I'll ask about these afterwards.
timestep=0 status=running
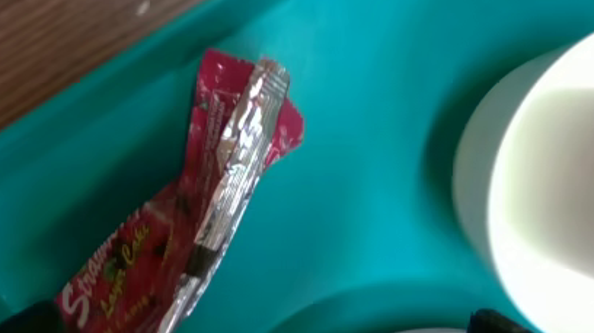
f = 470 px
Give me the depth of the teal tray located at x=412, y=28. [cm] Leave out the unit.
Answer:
19.2
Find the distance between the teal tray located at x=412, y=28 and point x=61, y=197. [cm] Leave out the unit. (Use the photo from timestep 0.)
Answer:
15.4
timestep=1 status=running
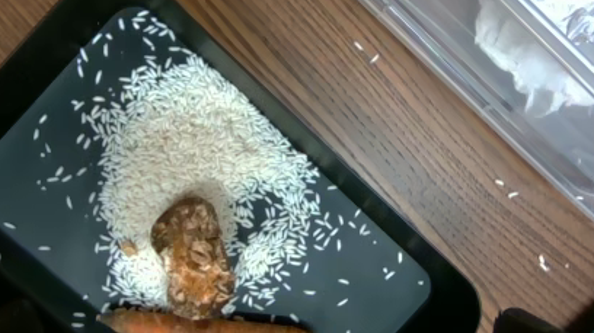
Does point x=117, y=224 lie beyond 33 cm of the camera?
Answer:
no
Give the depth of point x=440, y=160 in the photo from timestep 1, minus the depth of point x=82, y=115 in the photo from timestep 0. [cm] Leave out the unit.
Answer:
11.7
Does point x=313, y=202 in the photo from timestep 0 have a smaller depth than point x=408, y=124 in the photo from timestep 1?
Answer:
yes
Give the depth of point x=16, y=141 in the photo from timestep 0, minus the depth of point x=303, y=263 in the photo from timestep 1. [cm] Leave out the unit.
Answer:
-11.6
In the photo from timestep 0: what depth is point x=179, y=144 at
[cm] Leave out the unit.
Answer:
18.3
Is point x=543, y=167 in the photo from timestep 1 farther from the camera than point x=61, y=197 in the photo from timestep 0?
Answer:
yes
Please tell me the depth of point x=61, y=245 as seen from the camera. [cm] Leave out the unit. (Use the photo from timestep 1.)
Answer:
26.1
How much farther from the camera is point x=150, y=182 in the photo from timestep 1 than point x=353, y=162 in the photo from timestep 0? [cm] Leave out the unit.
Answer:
6.4
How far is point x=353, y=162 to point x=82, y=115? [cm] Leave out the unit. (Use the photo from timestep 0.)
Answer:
10.8
